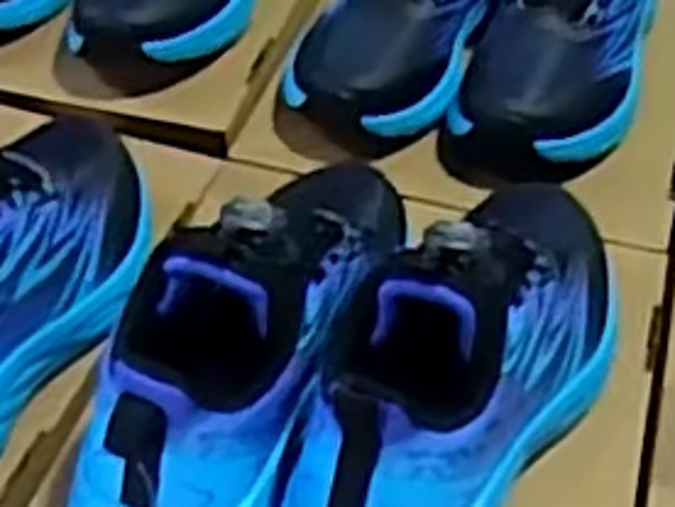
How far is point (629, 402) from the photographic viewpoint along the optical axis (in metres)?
0.66

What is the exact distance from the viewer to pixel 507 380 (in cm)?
55.1

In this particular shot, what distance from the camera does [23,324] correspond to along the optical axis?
0.61 m

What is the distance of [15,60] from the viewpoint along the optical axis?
83.1 centimetres

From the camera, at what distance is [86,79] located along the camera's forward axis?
83.8 centimetres

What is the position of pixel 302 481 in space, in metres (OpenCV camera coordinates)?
(-0.014, 0.091, 0.554)

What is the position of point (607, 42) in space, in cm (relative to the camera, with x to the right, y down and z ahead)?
(15.5, -12.1, 80.3)

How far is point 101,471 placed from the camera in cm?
54.7

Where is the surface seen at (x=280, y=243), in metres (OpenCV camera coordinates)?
(-0.023, -0.004, 0.562)

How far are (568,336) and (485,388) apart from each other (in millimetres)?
89

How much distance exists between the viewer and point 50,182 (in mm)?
651

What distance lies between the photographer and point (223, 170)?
30.66 inches

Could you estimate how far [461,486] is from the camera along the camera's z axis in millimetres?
535
